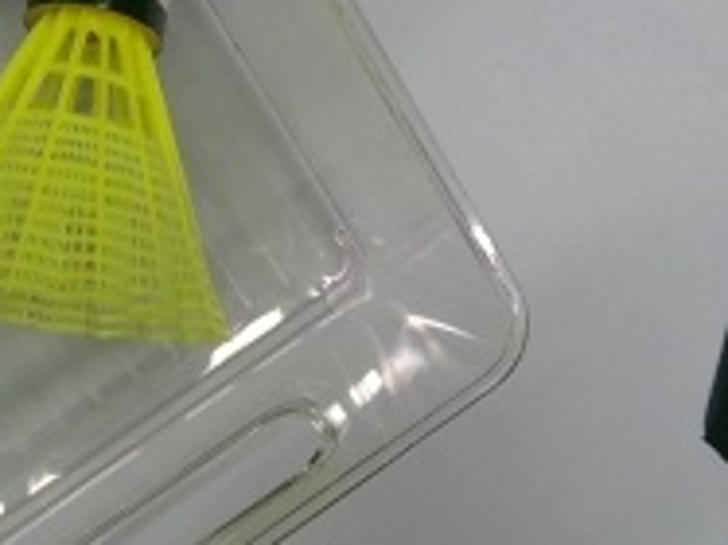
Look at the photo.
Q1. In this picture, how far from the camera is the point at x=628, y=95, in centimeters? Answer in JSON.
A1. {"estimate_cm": 21.9}

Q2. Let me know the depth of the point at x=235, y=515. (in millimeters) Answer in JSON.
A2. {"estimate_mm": 203}

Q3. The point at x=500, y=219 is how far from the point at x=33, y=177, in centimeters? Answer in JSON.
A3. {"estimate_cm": 11.9}

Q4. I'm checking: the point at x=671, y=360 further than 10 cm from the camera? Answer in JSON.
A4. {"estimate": true}

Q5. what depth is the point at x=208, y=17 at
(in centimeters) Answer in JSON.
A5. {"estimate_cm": 18.2}

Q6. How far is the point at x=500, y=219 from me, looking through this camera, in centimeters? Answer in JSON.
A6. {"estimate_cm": 21.3}

